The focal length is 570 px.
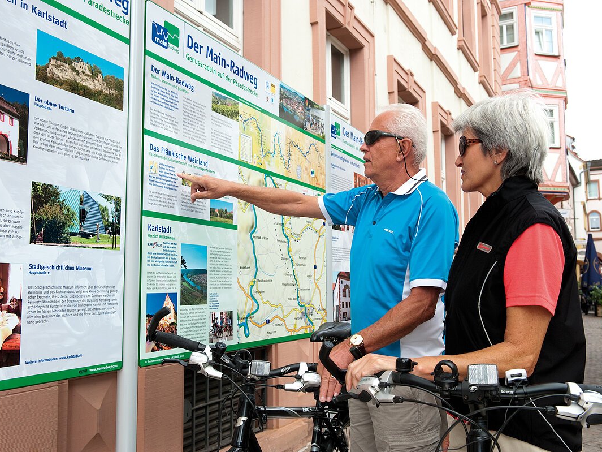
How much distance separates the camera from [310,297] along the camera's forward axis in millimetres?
4714

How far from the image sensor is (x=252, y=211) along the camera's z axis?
155 inches

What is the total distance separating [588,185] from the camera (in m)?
64.3

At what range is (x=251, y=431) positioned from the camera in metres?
2.27

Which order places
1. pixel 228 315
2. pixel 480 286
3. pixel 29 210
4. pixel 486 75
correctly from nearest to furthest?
1. pixel 480 286
2. pixel 29 210
3. pixel 228 315
4. pixel 486 75

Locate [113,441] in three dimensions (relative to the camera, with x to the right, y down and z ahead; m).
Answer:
(-0.95, 1.08, 2.90)

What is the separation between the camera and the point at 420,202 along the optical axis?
2787 millimetres

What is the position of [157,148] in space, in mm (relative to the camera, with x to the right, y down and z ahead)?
(-750, -404, 3008)

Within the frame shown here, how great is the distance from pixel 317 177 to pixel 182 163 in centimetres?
190

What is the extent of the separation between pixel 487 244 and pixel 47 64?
6.51ft

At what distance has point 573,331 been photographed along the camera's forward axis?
178 centimetres

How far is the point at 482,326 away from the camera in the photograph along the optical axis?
1.88m

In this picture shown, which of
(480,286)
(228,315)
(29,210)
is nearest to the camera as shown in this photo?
(480,286)

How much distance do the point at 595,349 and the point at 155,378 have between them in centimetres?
1411

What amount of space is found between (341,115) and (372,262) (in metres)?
4.97

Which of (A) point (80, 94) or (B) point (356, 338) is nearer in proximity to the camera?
(B) point (356, 338)

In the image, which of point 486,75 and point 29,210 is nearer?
point 29,210

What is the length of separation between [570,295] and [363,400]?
77cm

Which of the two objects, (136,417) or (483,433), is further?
(136,417)

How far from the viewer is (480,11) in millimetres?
17179

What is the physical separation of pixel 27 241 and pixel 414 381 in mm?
1696

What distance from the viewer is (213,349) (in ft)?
7.11

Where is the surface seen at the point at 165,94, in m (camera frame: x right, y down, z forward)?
(-0.73, -0.71, 3.10)
